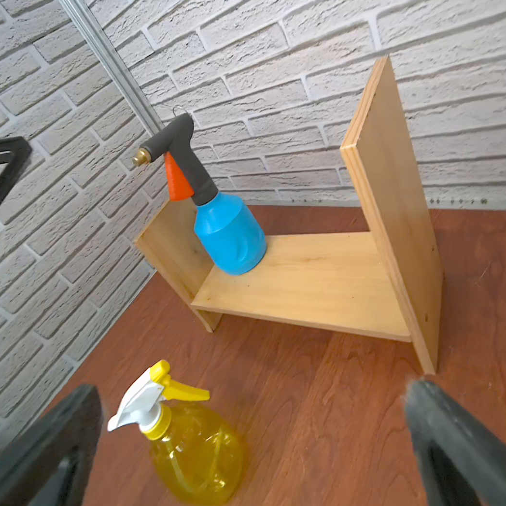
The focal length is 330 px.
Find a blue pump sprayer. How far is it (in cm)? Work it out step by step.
Pixel: (229, 232)
Edges: (157, 133), (258, 262)
Size in pixels = √((258 − 157)² + (262 − 133)²) = 164 px
Real size ≈ 24.0 cm
Depth = focal length × real size / size in pixels = 330 × 24.0 / 164 = 48.3 cm
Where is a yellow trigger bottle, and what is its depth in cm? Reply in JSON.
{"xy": [197, 447], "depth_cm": 36.7}
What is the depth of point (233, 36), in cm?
58.8
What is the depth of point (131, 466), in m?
0.477
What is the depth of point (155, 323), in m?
0.691
